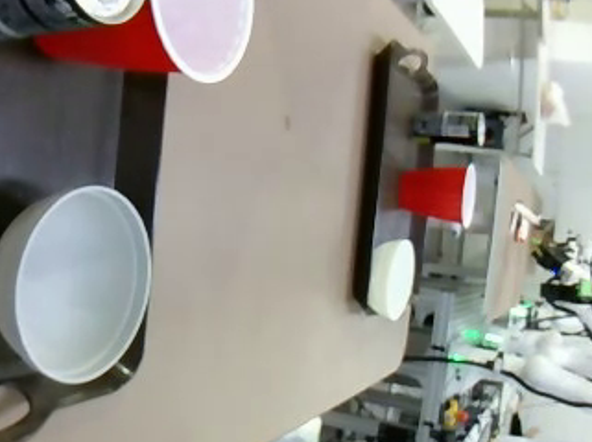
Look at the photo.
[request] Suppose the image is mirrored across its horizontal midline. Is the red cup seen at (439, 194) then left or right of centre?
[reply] right
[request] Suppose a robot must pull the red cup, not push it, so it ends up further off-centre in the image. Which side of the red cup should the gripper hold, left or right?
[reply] right
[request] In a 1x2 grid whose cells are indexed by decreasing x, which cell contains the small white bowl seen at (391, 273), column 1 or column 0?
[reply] column 0
